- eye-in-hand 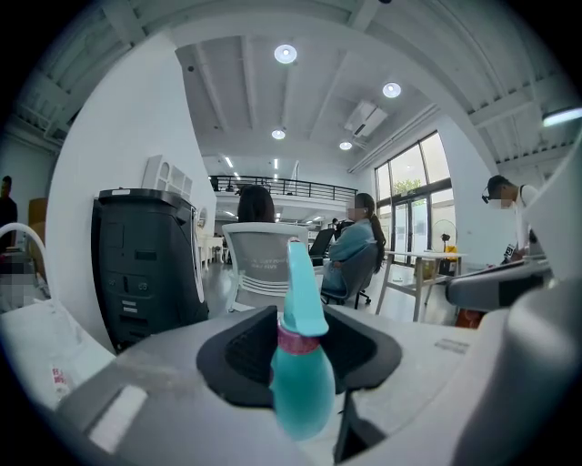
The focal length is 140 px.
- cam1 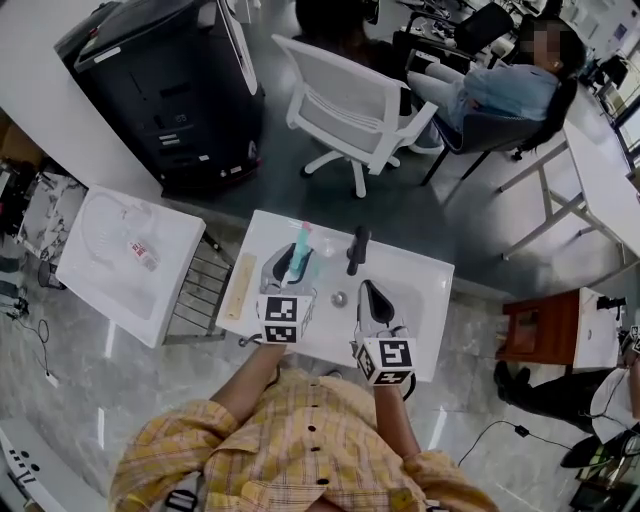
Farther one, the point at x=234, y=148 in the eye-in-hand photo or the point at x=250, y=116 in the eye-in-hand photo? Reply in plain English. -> Looking at the point at x=234, y=148 in the eye-in-hand photo and the point at x=250, y=116 in the eye-in-hand photo, the one further back is the point at x=234, y=148 in the eye-in-hand photo.
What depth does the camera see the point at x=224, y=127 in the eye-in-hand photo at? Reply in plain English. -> The point at x=224, y=127 in the eye-in-hand photo sits 4.32 m from the camera.
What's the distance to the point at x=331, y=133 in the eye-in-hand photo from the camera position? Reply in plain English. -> The distance from the camera to the point at x=331, y=133 in the eye-in-hand photo is 4.45 m.
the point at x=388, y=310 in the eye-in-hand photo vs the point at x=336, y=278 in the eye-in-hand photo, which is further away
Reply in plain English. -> Of the point at x=388, y=310 in the eye-in-hand photo and the point at x=336, y=278 in the eye-in-hand photo, the more remote from the camera is the point at x=388, y=310 in the eye-in-hand photo.
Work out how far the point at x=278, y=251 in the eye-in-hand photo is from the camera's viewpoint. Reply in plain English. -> Seen from the camera, the point at x=278, y=251 in the eye-in-hand photo lies at a depth of 0.59 m.
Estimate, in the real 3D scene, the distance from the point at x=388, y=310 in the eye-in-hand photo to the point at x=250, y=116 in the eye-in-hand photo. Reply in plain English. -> Measured point to point, the point at x=388, y=310 in the eye-in-hand photo and the point at x=250, y=116 in the eye-in-hand photo are 6.62 m apart.
